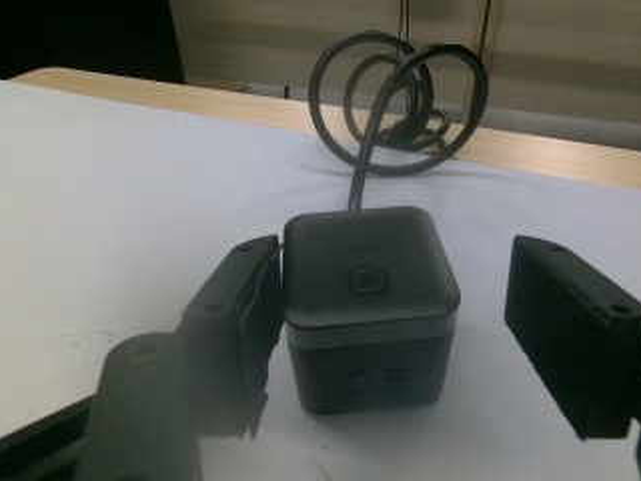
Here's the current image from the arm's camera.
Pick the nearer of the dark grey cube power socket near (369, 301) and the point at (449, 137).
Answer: The dark grey cube power socket near (369, 301)
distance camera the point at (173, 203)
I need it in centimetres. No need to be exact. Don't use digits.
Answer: Thirty centimetres
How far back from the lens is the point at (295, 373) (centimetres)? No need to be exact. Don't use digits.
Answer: Sixteen centimetres
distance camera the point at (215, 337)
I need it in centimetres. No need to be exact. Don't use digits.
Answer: Eight centimetres
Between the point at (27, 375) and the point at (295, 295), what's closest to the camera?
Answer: The point at (295, 295)
